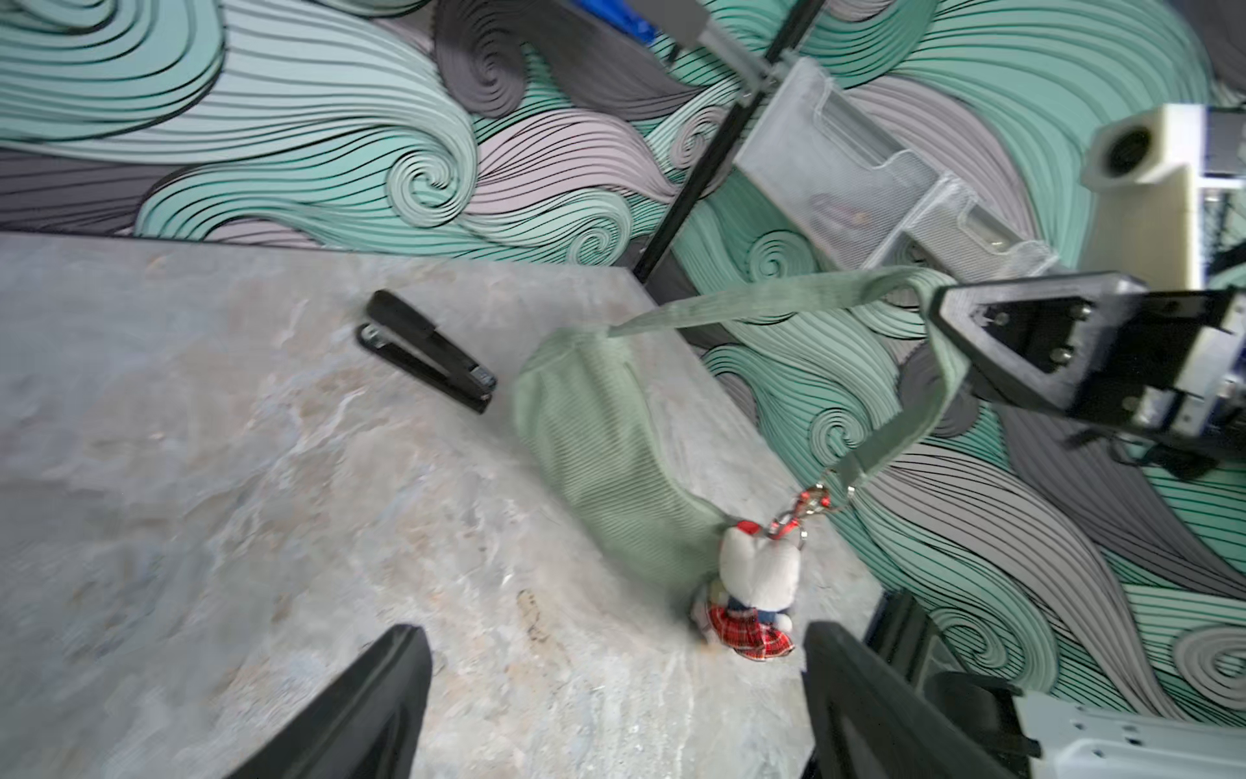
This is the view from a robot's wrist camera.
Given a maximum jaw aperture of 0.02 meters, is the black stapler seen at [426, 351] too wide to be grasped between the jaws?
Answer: Yes.
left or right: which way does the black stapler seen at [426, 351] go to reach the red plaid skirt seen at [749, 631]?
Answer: right
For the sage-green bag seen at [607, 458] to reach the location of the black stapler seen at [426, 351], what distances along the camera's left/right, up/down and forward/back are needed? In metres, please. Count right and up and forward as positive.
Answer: (-0.190, 0.099, 0.043)
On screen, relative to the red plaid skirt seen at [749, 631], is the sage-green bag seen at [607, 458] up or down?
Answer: up
